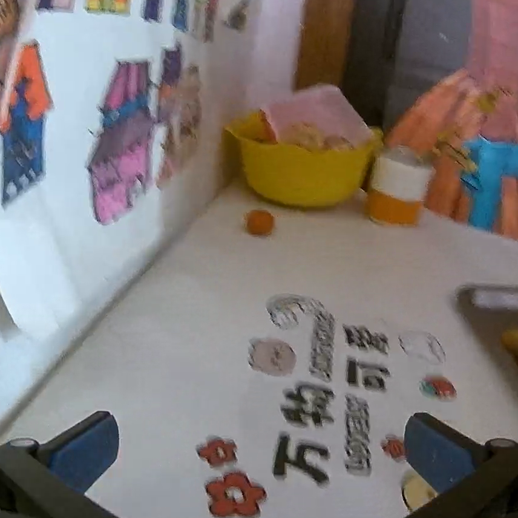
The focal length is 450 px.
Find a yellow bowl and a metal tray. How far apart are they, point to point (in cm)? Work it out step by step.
Yellow bowl: pixel (293, 175), depth ≈ 53.9 cm
Metal tray: pixel (491, 309), depth ≈ 43.1 cm
Gap across the image ≈ 26.2 cm
Depth gap = 53.9 − 43.1 = 10.8 cm
Distance = √(gap across the image² + depth gap²) = √(26.2² + 10.8²) = 28.3 cm
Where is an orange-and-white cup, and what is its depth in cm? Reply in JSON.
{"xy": [400, 178], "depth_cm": 55.1}
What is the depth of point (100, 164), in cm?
26.3
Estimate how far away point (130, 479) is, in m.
0.211
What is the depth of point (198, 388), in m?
0.279
